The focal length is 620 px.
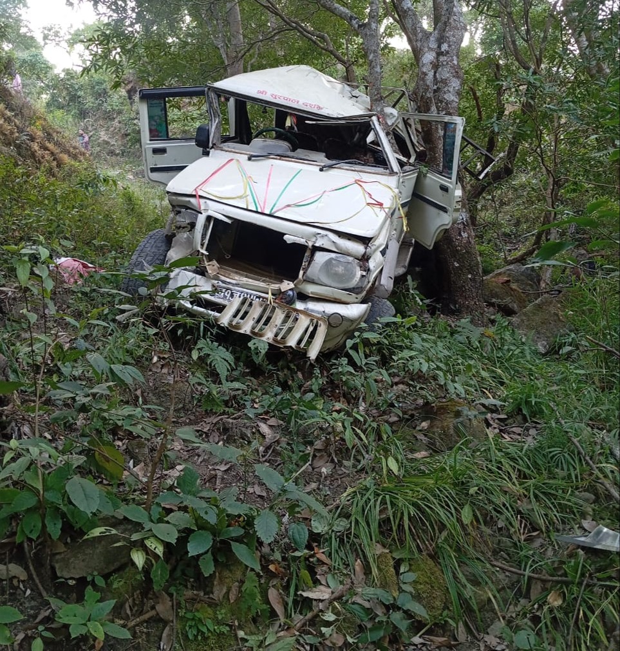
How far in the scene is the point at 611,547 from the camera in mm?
2234

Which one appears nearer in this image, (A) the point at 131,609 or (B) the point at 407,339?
(A) the point at 131,609

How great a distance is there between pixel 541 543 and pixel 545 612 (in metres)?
0.32

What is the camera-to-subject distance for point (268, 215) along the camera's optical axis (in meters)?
4.20

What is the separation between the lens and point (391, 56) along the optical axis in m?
14.1

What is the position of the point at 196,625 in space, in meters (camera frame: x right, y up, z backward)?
(-0.42, -1.12, -2.29)

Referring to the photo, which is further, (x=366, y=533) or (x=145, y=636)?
(x=366, y=533)

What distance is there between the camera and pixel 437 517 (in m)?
2.71

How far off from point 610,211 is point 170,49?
296 inches

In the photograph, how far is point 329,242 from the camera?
406 centimetres

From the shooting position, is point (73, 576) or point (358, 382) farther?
point (358, 382)

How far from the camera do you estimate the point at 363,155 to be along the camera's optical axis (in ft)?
18.7

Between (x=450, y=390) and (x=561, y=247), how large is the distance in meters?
1.71

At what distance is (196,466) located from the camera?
308cm

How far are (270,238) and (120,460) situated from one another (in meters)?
2.69

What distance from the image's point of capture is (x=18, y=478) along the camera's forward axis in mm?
2283

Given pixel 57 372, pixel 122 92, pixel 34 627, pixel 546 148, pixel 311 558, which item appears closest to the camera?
pixel 34 627

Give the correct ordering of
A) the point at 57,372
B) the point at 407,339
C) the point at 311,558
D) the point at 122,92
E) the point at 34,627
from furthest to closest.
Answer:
the point at 122,92
the point at 407,339
the point at 57,372
the point at 311,558
the point at 34,627

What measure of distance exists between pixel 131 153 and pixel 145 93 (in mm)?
9176

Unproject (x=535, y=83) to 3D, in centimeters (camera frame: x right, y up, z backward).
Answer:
(209, 225, -573)

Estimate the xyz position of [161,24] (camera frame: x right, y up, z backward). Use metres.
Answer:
(-2.03, 4.11, -8.42)

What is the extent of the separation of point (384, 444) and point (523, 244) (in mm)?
5534

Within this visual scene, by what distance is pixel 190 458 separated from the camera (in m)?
3.14
